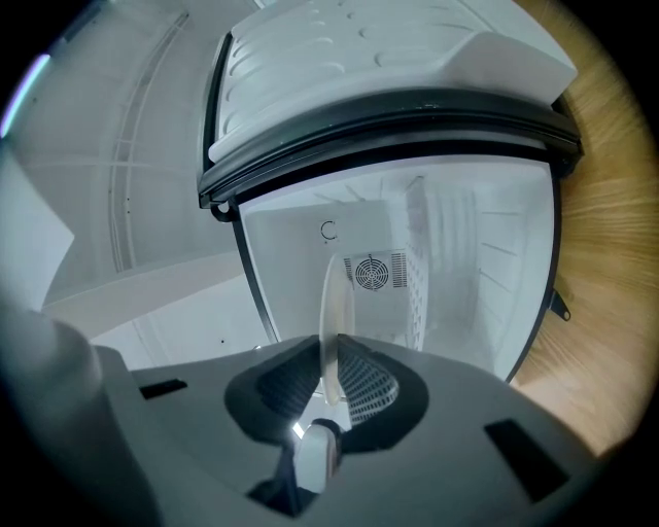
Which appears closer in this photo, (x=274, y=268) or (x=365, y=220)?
(x=274, y=268)

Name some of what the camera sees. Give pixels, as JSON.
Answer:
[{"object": "plate", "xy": [333, 304]}]

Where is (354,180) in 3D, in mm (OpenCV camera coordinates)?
(25, -84, 149)

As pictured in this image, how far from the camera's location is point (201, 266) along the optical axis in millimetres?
886

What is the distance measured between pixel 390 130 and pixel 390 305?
14.87 inches

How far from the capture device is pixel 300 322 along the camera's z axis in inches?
11.74

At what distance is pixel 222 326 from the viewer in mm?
2175

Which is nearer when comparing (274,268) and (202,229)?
(274,268)

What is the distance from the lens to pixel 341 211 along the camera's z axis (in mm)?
353

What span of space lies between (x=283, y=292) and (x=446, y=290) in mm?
375

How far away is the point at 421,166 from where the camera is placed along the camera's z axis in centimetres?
12.0

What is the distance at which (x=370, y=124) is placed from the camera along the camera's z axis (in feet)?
0.276

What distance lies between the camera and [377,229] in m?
0.343

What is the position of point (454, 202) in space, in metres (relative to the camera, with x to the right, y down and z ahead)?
(0.268, -0.130, 0.271)

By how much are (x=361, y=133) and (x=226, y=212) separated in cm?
19.7

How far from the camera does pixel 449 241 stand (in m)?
0.300

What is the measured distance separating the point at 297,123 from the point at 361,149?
0.181ft

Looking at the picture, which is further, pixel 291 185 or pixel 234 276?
pixel 234 276
